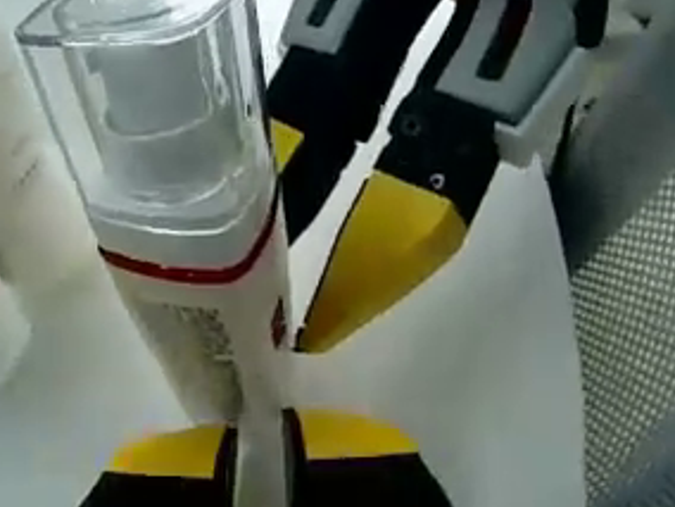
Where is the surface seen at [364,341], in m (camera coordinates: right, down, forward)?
(0.009, 0.028, 0.161)

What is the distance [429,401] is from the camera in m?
0.15

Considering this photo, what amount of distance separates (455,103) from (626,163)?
0.393 feet

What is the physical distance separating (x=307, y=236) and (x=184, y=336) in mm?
110

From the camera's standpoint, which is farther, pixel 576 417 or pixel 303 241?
pixel 303 241

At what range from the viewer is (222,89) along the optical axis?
57mm

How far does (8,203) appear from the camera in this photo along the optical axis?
0.13 m

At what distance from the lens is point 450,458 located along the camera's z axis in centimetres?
13.6

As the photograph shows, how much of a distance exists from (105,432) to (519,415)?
125 mm

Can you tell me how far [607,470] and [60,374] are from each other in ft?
0.58

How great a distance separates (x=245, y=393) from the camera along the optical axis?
10.5 centimetres

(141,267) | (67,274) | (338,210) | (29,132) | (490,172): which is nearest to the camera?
(141,267)

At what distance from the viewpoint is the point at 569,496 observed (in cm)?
12.5

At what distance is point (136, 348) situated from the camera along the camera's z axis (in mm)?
155

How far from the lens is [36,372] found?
0.15 meters

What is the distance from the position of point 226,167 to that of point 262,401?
0.07m

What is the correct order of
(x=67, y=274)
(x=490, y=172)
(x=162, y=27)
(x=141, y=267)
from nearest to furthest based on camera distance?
(x=162, y=27) < (x=141, y=267) < (x=490, y=172) < (x=67, y=274)

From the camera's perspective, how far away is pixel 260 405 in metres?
0.11

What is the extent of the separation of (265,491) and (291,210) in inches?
3.06

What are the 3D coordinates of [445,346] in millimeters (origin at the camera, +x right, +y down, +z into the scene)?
(36, 30, 160)

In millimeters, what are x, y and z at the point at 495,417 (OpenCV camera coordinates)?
(49, 50, 143)

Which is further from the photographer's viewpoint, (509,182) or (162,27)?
(509,182)

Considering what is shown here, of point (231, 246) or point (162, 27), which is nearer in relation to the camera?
point (162, 27)
